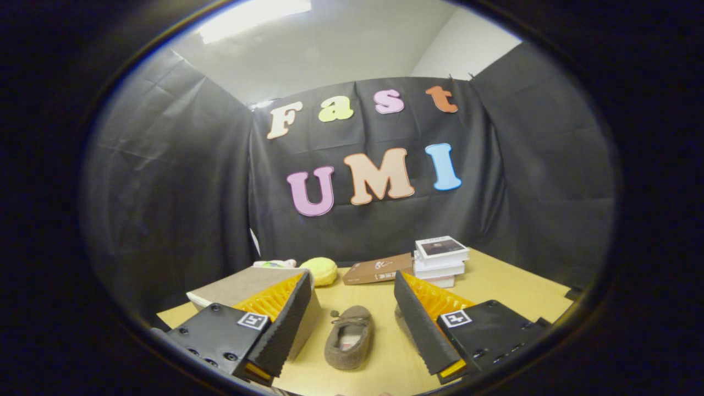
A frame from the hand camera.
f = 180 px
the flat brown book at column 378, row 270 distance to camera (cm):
63.0
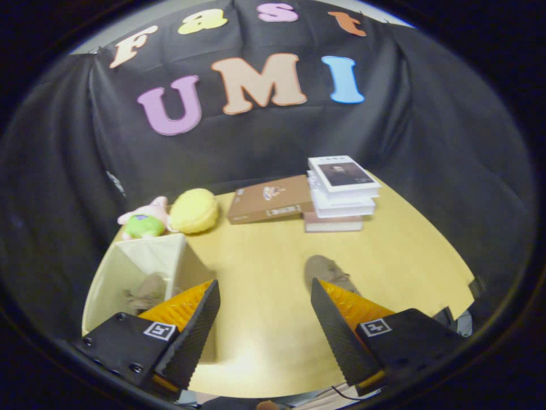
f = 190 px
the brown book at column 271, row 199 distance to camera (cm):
59.1
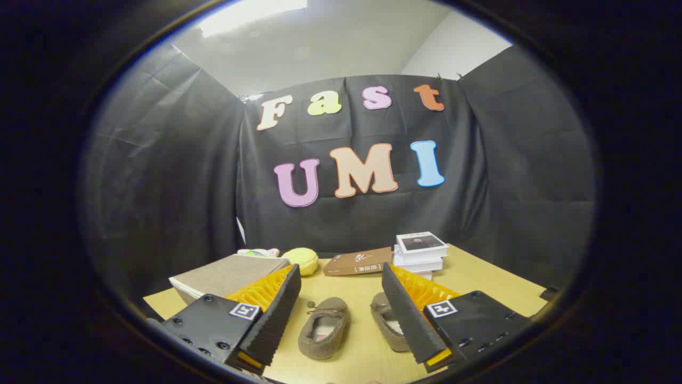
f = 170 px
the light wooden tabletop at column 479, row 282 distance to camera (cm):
36.7
